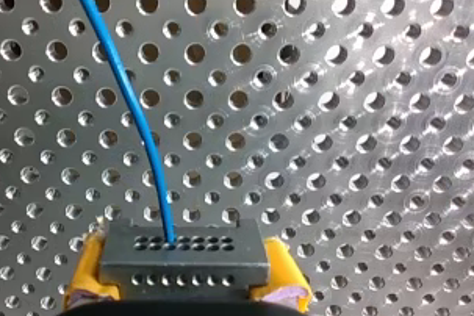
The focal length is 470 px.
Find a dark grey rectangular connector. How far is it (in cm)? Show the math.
Pixel: (207, 266)
Endpoints: (100, 259), (266, 259)
Size in the image = 266 − 100 = 166 px
Physical size ≈ 4.0 cm
Depth = focal length × physical size / size in the image = 470 × 4.0 / 166 = 11.3 cm
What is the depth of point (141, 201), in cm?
23.7
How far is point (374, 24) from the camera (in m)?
0.20
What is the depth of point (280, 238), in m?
0.24
